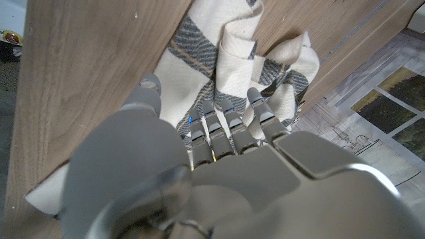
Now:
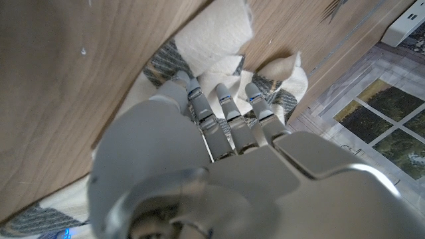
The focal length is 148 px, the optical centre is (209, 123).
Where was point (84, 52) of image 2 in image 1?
[136, 16]
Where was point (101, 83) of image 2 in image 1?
[144, 44]
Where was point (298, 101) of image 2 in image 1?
[309, 81]
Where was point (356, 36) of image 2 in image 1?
[376, 20]
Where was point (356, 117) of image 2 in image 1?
[376, 107]
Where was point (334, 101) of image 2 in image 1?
[352, 90]
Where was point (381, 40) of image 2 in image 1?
[407, 26]
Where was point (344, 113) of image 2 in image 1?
[363, 103]
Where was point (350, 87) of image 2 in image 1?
[371, 77]
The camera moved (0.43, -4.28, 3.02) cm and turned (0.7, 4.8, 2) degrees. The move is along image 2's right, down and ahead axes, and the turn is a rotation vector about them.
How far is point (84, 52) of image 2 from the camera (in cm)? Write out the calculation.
In image 1: (136, 16)
Lens distortion: small, but non-square pixels can throw off triangulation
Depth by eye ≈ 10.4 cm
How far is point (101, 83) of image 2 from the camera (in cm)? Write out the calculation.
In image 1: (144, 44)
Lens distortion: small, but non-square pixels can throw off triangulation
Depth by eye ≈ 12.4 cm
